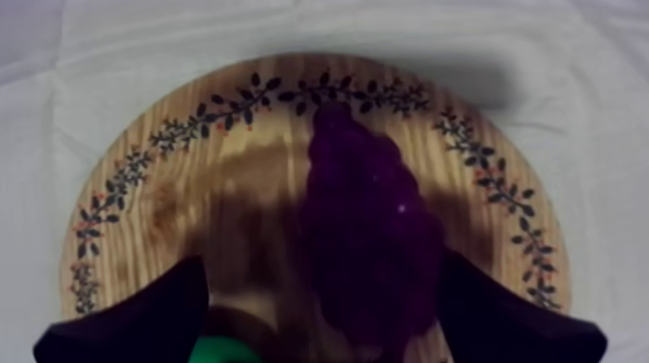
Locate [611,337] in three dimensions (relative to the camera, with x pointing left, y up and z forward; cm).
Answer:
(-19.2, -10.7, 19.2)

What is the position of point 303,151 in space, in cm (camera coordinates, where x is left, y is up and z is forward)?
(1.6, 1.6, 18.9)

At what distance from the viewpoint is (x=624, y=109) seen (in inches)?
7.75

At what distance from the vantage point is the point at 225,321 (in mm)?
186

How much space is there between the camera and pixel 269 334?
18.6 centimetres

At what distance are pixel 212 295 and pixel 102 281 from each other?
0.068 meters

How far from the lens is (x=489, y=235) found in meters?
0.187

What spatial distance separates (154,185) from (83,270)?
70 mm

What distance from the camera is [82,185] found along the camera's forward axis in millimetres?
188

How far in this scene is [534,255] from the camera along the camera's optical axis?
18.4 centimetres

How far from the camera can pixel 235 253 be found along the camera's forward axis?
7.38 inches

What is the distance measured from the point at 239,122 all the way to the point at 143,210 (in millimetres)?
71

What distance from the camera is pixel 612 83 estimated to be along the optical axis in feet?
0.646

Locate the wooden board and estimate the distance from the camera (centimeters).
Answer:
(183, 193), 18.5 centimeters

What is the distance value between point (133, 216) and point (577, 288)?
0.264 meters
